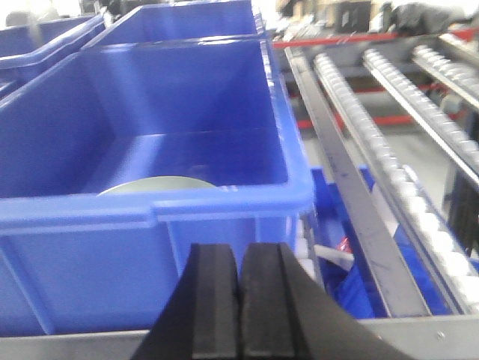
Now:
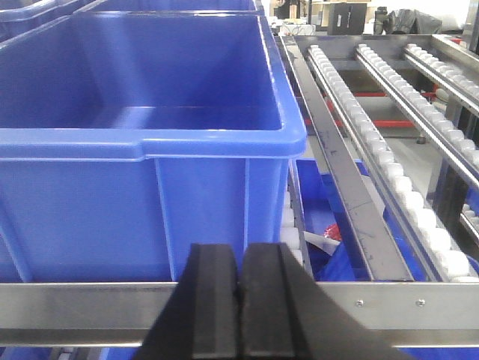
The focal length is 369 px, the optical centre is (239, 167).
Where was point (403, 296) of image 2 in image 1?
[421, 332]
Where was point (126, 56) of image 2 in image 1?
[135, 88]
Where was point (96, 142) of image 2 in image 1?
[108, 209]
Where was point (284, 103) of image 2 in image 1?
[290, 149]
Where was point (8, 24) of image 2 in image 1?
[20, 69]
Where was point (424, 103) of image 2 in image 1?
[434, 112]
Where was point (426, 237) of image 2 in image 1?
[443, 262]
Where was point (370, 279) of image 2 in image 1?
[387, 314]
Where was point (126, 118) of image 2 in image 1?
[138, 149]
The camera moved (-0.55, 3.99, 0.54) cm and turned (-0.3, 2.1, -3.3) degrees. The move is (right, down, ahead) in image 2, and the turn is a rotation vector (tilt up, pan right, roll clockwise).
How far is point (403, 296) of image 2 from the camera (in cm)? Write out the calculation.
Match in image 1: (421, 332)
Lens distortion: small
With the camera's turn undone = (421, 332) rotated by (0.3, -2.1, 3.3) degrees = (395, 337)
Parallax in y = 337 − 296 = 41 px
Pixels from centre = 337 − 167 = 170 px
Depth = (focal length × move down − pixels from centre × move ahead) / parallax = (369 × 3.99 − 170 × 0.54) / 41 = (1472.31 − 91.8) / 41 = 1380.51 / 41 = 33.7 cm
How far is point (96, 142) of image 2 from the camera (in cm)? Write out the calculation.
Match in image 1: (108, 209)
Lens distortion: small
With the camera's turn undone = (108, 209) rotated by (0.3, -2.1, 3.3) degrees = (90, 200)
Parallax in y = 200 − 142 = 58 px
Pixels from centre = 200 − 167 = 33 px
Depth = (focal length × move down − pixels from centre × move ahead) / parallax = (369 × 3.99 − 33 × 0.54) / 58 = (1472.31 − 17.82) / 58 = 1454.49 / 58 = 25.1 cm
